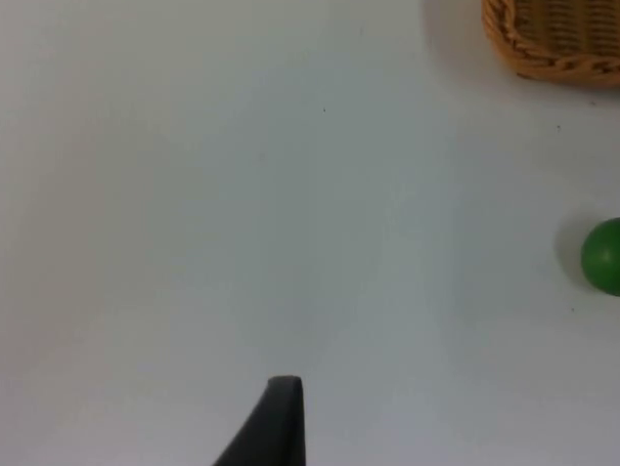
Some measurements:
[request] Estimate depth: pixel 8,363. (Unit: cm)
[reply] 33.8 cm.
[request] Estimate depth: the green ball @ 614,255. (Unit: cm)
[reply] 34.1 cm.
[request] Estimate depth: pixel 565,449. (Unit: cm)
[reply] 34.4 cm.
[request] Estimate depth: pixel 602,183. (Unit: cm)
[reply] 39.1 cm.
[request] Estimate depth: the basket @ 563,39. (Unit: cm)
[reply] 39.9 cm.
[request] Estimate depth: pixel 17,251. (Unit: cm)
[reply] 35.5 cm.
